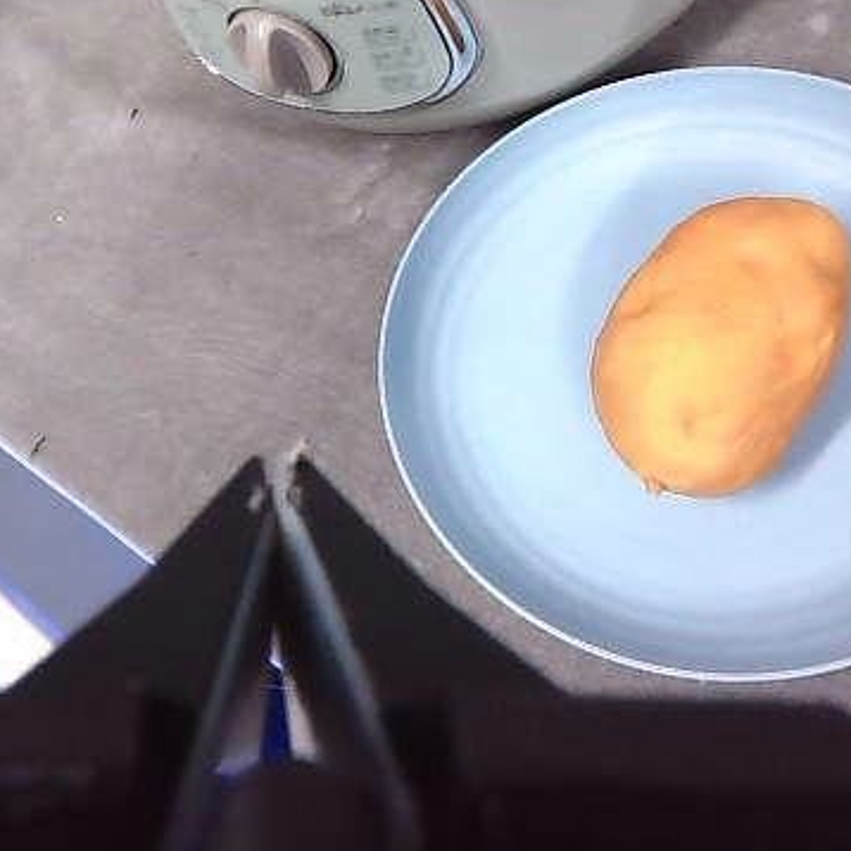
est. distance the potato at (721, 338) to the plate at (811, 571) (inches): 3.1
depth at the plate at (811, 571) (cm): 31.0
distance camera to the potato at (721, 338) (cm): 29.3
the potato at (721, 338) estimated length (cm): 9.1
